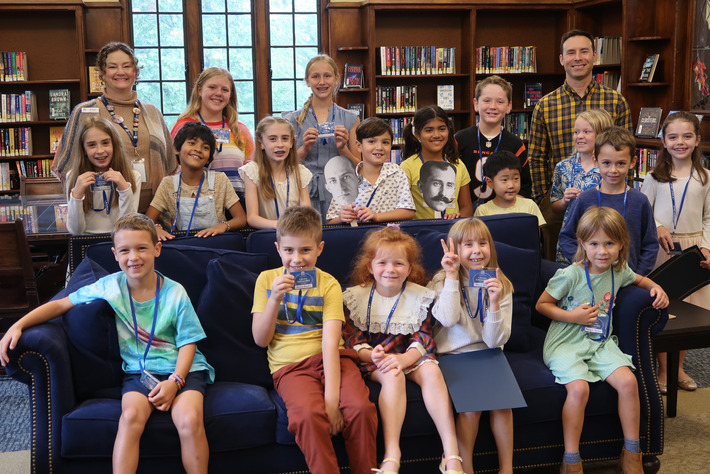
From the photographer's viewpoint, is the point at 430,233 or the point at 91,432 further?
the point at 430,233

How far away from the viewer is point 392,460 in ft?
6.31

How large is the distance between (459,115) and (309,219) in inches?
171

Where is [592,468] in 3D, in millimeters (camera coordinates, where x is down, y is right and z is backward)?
(891, 917, -2352)

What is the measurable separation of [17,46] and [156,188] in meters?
3.43

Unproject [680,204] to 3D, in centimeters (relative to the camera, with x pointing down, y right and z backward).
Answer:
(-16, 160, -300)

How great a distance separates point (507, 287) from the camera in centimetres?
221

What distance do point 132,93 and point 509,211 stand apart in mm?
2040

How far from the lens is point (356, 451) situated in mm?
1931

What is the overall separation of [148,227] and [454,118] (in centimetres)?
455

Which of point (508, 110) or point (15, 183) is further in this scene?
point (15, 183)

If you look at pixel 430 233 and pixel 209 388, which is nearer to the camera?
pixel 209 388

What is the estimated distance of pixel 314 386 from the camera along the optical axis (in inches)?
79.6

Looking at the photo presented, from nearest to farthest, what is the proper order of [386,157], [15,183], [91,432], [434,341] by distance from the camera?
1. [91,432]
2. [434,341]
3. [386,157]
4. [15,183]

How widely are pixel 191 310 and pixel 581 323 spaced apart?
4.66 ft

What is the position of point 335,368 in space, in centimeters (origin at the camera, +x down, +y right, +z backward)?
(44, -6, -204)

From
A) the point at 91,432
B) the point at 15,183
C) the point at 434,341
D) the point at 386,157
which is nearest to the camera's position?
the point at 91,432

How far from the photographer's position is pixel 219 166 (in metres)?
3.13

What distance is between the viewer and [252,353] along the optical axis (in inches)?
87.7

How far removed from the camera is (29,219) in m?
3.81

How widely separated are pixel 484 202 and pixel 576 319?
3.59 feet

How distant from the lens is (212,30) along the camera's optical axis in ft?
19.0

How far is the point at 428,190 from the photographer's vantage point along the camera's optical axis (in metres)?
2.91
